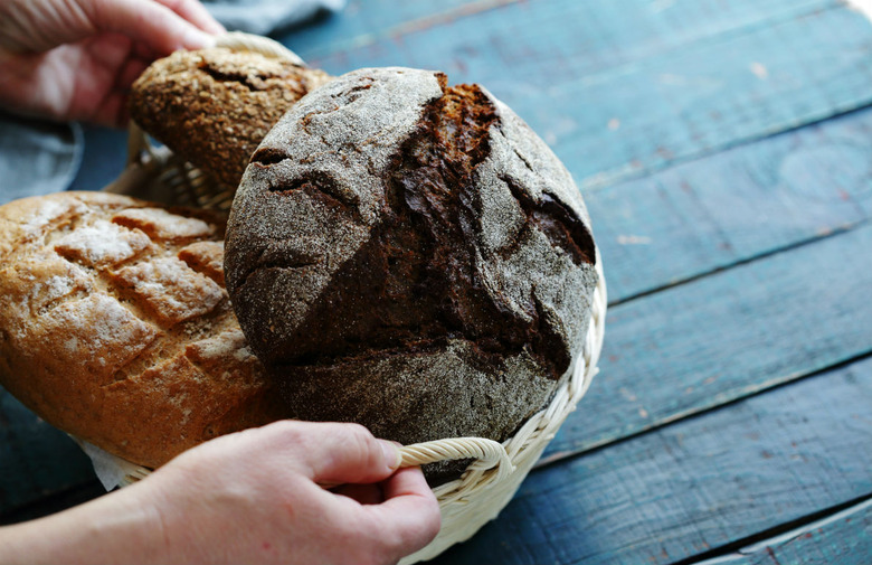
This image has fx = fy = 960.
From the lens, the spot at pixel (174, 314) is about 54.3 cm away.
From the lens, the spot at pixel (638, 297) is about 71.3 cm away.
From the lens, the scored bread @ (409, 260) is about 49.4 cm away.
